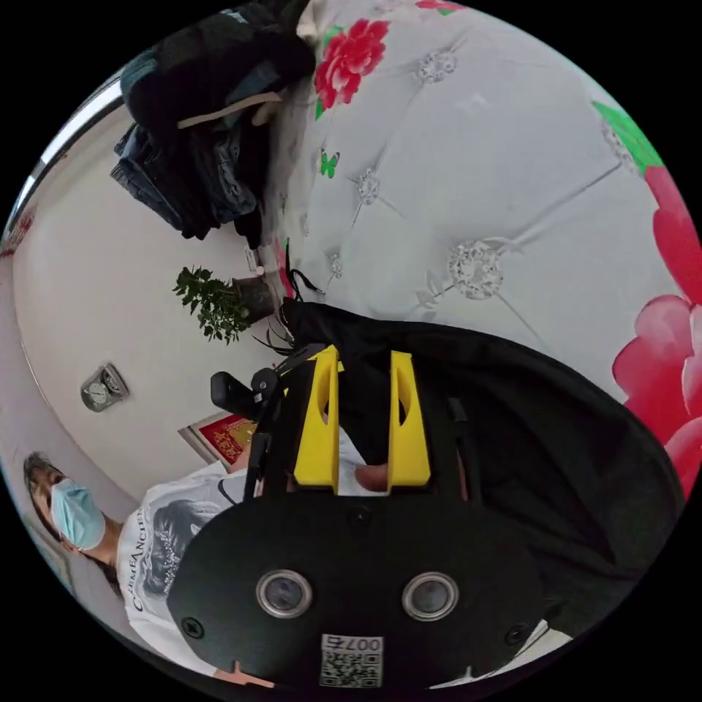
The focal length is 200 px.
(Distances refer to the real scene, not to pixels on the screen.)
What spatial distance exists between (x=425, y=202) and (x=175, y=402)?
1571 millimetres

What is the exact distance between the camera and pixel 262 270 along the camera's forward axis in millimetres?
1026

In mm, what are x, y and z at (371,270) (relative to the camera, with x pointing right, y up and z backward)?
(17, 81, -180)

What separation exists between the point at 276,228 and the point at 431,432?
0.58 metres

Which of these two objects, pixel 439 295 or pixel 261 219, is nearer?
pixel 439 295

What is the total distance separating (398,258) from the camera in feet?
0.47

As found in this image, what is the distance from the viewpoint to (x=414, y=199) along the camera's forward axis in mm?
106

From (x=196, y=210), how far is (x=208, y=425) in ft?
4.96

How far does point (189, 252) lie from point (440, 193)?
52.59 inches

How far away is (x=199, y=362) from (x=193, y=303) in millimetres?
496

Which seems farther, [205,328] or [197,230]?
[205,328]

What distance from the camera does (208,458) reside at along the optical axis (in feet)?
4.39

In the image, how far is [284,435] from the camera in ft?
0.24

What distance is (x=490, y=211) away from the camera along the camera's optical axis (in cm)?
7.0

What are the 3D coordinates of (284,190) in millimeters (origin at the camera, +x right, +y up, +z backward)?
(-130, 321, -304)

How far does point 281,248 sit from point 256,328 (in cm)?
84.4

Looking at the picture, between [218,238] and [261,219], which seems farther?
[218,238]

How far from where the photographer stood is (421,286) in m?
0.13

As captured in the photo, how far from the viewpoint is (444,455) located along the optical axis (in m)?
0.06

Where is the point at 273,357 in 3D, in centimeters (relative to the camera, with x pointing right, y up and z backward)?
(-53.1, 0.4, -130.9)

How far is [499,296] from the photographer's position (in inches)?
3.40

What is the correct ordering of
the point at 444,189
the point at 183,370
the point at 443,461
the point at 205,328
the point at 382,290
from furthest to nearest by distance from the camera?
the point at 183,370 → the point at 205,328 → the point at 382,290 → the point at 444,189 → the point at 443,461

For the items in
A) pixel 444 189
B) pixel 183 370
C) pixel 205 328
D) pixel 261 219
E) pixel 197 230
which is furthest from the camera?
pixel 183 370
